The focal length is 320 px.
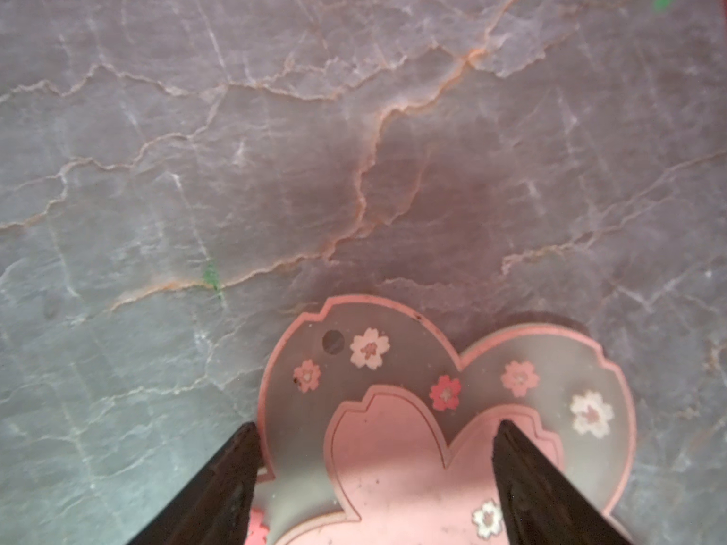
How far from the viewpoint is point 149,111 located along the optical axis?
101 millimetres

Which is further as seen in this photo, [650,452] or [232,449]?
[650,452]

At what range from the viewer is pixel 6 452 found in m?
0.10

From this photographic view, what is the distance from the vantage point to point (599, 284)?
0.11 metres

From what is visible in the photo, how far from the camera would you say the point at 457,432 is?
0.340 feet

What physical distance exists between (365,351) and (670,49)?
0.491 feet

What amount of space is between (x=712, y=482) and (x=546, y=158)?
0.392ft

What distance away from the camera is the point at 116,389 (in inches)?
3.91

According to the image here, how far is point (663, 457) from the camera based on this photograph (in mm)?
108

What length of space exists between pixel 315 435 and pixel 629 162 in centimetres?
13.7

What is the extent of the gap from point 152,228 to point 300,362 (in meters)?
0.06

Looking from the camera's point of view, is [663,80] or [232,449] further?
[663,80]

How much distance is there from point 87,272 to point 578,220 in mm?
159

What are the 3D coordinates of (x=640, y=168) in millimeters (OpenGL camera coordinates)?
(97, 34, -108)

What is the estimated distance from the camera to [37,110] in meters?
0.10

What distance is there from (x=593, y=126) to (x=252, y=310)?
0.13 metres

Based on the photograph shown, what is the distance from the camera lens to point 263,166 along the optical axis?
102 mm

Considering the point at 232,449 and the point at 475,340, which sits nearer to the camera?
the point at 232,449

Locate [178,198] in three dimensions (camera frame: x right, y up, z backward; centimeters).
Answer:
(-5.8, 2.2, -10.1)

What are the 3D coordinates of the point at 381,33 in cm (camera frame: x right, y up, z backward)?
(0.6, 7.5, -10.4)

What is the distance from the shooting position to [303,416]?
0.10m
